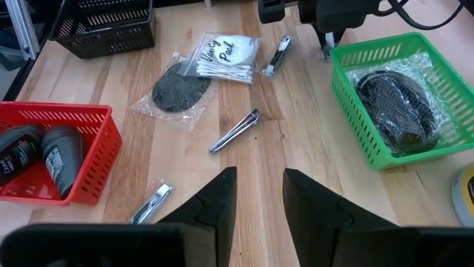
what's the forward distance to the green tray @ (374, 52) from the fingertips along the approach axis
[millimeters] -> 214 millimeters.
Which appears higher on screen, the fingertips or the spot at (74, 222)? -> The fingertips.
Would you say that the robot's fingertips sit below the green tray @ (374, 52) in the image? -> Yes.
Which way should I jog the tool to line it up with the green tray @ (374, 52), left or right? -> Right.
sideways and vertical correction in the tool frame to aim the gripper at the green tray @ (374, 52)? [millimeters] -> Right 157 millimeters; up 47 millimeters.
